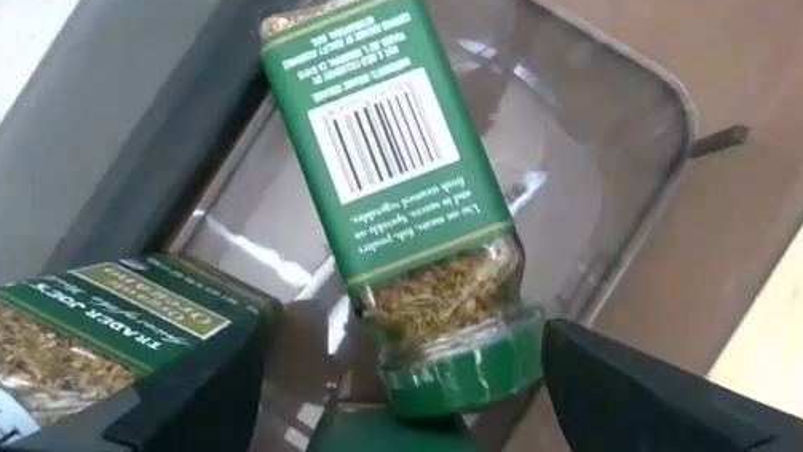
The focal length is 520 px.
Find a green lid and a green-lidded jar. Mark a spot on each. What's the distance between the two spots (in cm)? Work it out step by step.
Green lid: at (452, 384), depth ≈ 11.8 cm
Green-lidded jar: at (423, 240), depth ≈ 11.6 cm
Offset across the image ≈ 3.3 cm
Depth offset = 11.8 - 11.6 = 0.2 cm
Distance = sqrt(offset across the image^2 + depth offset^2) = sqrt(3.3^2 + 0.2^2) = 3.3 cm
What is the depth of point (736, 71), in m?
0.161
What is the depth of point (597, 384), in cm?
8.4
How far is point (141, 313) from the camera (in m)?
0.113
